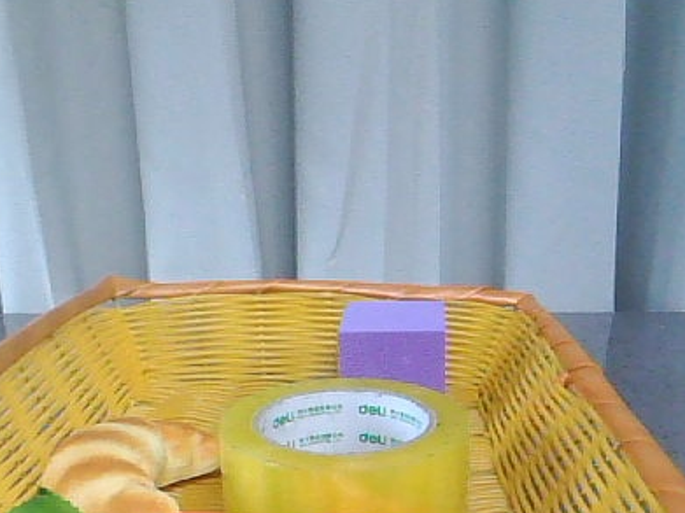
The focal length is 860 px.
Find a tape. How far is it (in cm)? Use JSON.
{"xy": [330, 426], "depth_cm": 42.1}
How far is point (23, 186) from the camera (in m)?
0.687
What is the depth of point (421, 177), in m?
0.674
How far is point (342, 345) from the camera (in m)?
0.477
